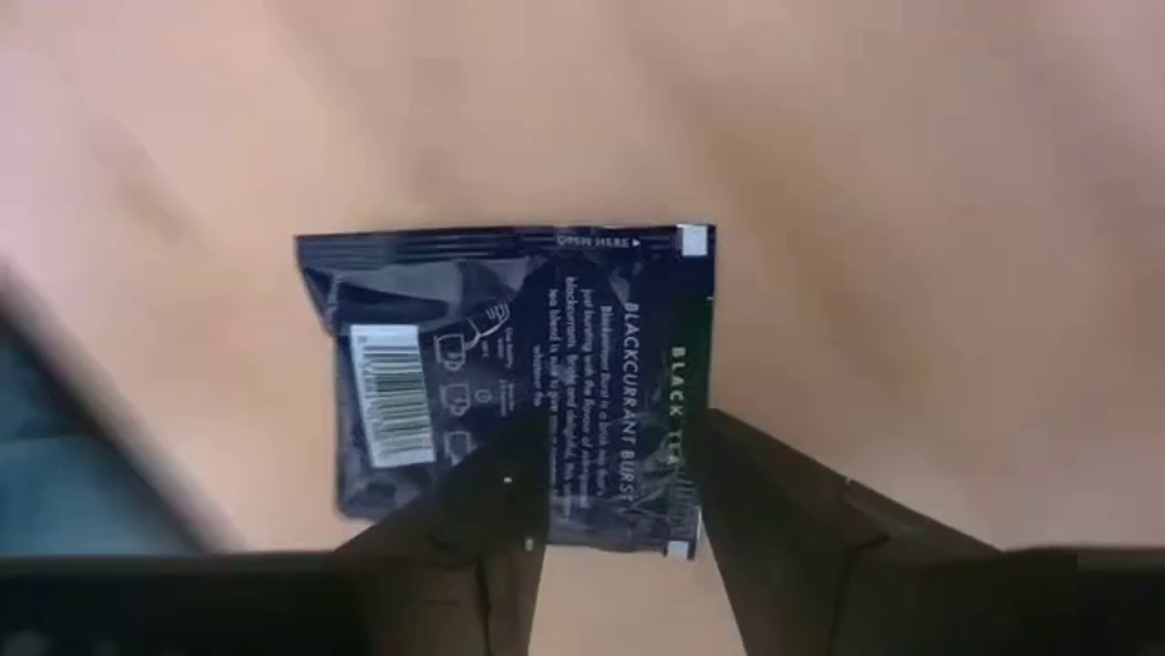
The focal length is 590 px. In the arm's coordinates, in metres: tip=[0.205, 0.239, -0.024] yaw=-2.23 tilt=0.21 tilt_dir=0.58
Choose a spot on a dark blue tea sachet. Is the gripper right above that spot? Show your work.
Dark blue tea sachet: pixel (519, 394)
Spot straight below the gripper: (634, 431)
Gap right in the picture: about -0.018 m
Gap up in the picture: about 0.012 m
Picture right, in the arm's axes = (cos(yaw), sin(yaw)) = (cos(-2.23), sin(-2.23)) = (-0.612, -0.790)
Picture up, in the arm's axes = (-sin(yaw), cos(yaw)) = (0.790, -0.612)
Move = gap right * picture right + gap up * picture up = -0.018 * (-0.612, -0.790) + 0.012 * (0.790, -0.612) = (0.020, 0.007) m
New position = tip + move = (0.205, 0.239) + (0.020, 0.007) = (0.225, 0.246) m
Length of the move = sqrt(0.020^2 + 0.007^2) = 0.021 m
Lined up (within 0.02 m)? 0.021 >= 0.02, so no
